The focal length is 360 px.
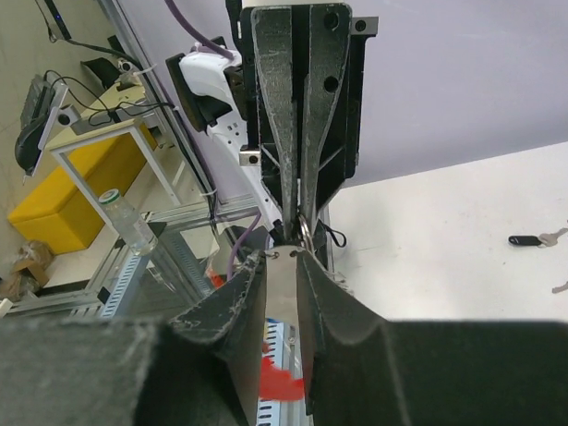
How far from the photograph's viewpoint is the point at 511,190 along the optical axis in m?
0.677

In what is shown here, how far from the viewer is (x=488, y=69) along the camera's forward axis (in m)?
0.713

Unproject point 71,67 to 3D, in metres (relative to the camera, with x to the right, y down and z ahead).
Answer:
(-1.795, -1.226, 3.015)

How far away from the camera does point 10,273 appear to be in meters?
2.307

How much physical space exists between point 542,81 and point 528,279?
0.445 m

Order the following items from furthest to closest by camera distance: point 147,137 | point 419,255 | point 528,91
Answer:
point 147,137
point 528,91
point 419,255

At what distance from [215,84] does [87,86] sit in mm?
3327

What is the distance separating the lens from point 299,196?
172 mm

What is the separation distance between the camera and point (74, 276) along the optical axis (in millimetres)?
2290

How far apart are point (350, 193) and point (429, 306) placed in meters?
0.340

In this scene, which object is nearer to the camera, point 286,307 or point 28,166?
point 286,307

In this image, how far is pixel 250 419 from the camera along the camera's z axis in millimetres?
90

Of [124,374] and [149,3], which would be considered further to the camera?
[149,3]

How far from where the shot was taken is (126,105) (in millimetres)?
767

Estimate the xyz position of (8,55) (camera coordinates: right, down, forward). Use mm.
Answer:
(-1914, -1092, 2485)

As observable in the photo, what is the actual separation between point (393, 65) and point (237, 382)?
30.12 inches

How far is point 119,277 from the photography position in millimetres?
827

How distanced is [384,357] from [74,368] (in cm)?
3.0

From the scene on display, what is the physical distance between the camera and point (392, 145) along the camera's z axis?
2.718 feet

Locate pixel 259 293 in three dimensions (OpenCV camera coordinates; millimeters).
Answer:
(-7, 25, 113)

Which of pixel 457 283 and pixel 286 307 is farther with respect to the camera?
pixel 457 283

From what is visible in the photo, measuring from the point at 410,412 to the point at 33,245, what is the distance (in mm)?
2966

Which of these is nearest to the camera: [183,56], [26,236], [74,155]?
[183,56]
